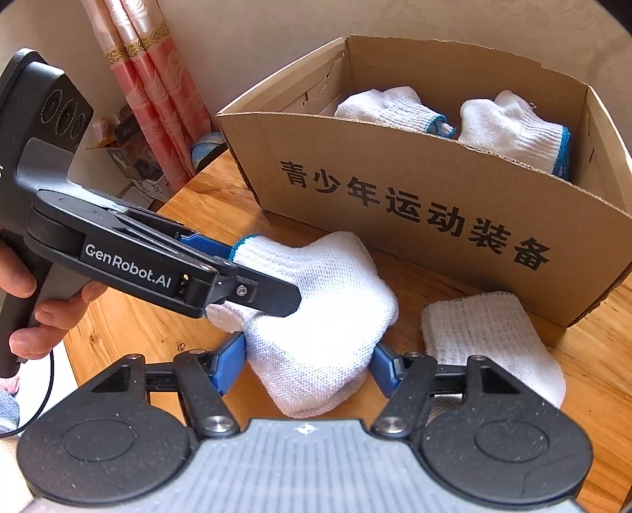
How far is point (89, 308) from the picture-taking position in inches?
10.70

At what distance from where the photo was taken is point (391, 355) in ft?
0.348

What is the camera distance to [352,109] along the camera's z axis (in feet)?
0.866

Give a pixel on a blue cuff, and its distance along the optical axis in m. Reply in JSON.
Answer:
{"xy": [240, 243], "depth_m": 0.186}

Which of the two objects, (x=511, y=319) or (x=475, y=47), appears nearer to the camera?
(x=511, y=319)

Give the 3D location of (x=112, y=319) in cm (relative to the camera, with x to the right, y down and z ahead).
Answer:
(-20.2, 5.0, 25.2)

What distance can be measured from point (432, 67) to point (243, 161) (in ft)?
0.770

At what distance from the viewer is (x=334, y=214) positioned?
0.220m

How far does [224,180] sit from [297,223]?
0.131 m

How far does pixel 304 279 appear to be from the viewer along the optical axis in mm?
151

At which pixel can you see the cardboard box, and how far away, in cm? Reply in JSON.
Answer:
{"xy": [395, 189], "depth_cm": 16.3}

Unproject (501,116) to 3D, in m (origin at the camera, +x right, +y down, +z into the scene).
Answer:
(0.181, -0.144, 0.202)

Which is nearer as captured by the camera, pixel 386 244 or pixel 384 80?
pixel 386 244

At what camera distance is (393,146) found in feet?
0.454

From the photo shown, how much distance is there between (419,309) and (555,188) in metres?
0.121

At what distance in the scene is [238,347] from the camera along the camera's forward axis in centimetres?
12.5

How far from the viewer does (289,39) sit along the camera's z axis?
1.791 feet

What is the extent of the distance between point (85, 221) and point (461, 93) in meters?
0.351

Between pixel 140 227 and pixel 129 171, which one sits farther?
pixel 129 171
